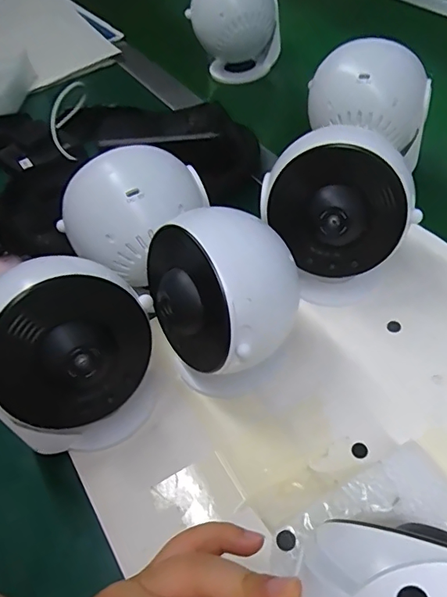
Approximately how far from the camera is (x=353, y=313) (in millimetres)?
376

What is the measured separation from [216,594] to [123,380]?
0.166 metres

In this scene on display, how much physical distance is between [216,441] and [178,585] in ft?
0.493

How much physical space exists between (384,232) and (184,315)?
154mm

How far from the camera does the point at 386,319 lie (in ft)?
1.211

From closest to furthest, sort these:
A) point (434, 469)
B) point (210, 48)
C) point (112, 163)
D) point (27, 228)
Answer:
point (434, 469) < point (112, 163) < point (27, 228) < point (210, 48)

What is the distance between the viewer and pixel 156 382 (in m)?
0.364

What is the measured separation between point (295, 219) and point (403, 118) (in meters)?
0.166

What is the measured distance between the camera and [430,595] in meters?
0.138

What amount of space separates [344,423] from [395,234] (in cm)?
13.7

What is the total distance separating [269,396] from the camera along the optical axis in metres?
0.340

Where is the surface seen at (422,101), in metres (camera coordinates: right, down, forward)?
(0.176, -0.173, 0.427)

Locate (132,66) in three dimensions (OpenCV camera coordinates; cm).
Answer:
(-13.4, -34.3, 75.0)

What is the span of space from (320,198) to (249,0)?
0.395 m

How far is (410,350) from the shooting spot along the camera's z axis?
0.350 meters

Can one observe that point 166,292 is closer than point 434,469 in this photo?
No

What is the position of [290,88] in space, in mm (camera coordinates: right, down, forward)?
(94, -290, 683)

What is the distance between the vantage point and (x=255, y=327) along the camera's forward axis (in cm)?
27.9

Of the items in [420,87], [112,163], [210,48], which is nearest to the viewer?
[112,163]

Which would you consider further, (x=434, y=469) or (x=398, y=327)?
(x=398, y=327)

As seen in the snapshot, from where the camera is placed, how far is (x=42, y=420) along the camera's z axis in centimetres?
29.8

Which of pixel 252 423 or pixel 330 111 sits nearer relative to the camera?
pixel 252 423

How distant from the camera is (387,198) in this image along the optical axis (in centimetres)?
32.8
